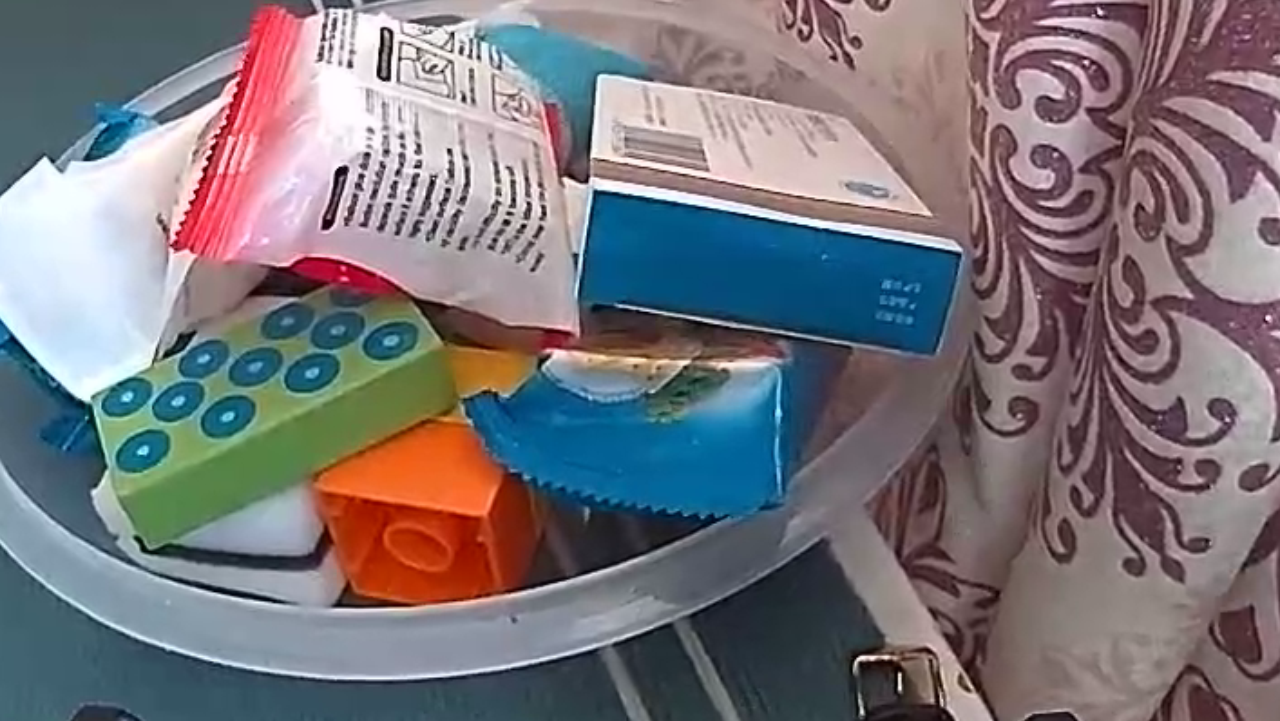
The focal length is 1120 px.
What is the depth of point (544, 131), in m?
0.194
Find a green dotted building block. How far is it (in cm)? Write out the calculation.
Position in the image: (272, 412)
Endpoints: (105, 486), (426, 319)
Apparent size = √((426 − 105)² + (486 − 319)²) = 362 px
Actual size ≈ 6.1 cm
Depth = focal length × actual size ÷ apparent size = 1120 × 6.1 ÷ 362 = 18.9 cm
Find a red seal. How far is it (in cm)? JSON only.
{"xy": [390, 167], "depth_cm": 17.1}
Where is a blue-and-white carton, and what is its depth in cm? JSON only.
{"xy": [761, 221], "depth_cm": 17.0}
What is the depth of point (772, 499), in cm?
15.5
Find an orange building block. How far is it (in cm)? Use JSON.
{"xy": [429, 533], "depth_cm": 18.7}
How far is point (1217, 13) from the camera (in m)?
0.105
